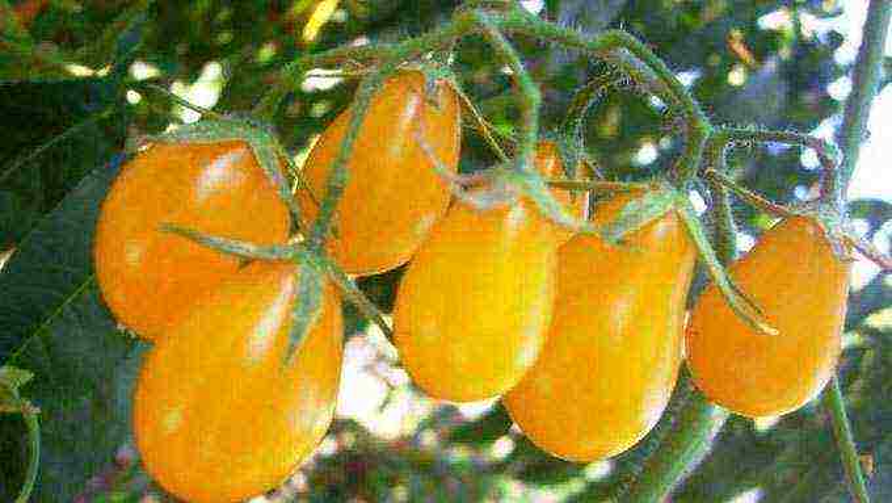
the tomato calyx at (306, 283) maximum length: 4.0 cm
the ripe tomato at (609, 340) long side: 4.5 cm
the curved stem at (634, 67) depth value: 33.9 cm
